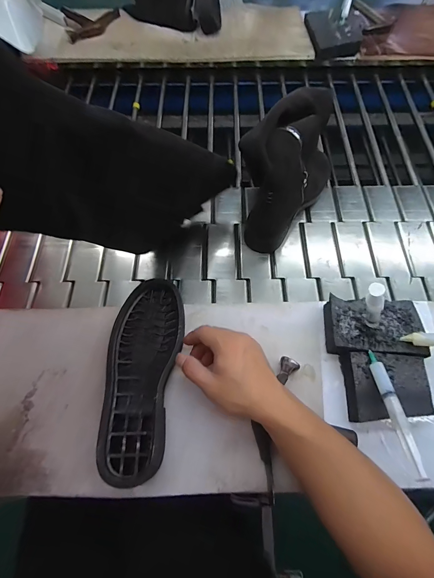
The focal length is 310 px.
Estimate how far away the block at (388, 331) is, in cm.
44.7
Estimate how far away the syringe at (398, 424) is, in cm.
36.6
